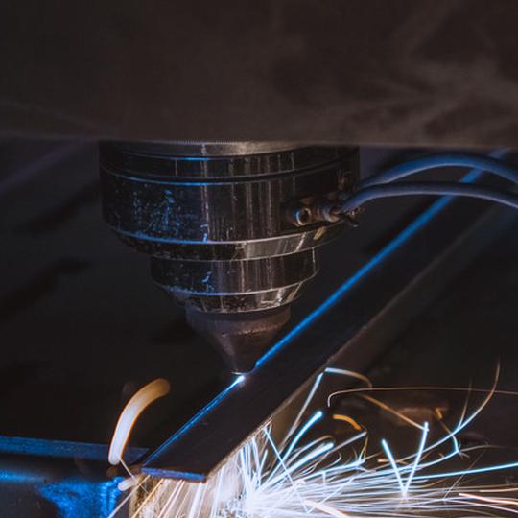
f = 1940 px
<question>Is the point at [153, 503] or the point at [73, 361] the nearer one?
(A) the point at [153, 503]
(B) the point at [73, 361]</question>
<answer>(A) the point at [153, 503]</answer>
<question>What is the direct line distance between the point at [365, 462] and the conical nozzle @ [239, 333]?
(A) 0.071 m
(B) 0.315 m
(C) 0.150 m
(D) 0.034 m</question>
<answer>(A) 0.071 m</answer>
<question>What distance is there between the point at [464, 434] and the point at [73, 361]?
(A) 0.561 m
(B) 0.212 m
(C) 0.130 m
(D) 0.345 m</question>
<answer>(C) 0.130 m</answer>
